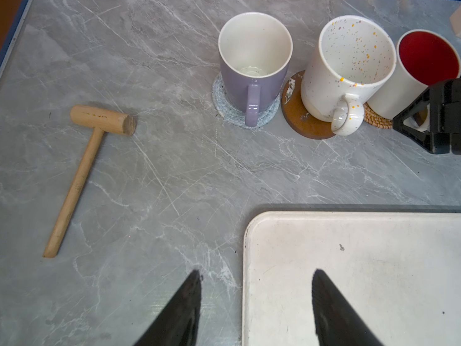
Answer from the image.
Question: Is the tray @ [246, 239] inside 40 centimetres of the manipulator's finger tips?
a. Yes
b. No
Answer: a

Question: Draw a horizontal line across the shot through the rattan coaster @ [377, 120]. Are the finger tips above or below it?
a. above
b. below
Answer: b

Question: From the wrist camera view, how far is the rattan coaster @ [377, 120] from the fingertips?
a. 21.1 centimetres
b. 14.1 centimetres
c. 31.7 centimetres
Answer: c

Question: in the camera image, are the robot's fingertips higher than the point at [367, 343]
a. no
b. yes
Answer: b

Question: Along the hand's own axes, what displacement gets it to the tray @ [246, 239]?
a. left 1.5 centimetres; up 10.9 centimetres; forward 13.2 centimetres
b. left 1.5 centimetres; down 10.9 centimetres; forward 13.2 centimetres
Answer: b

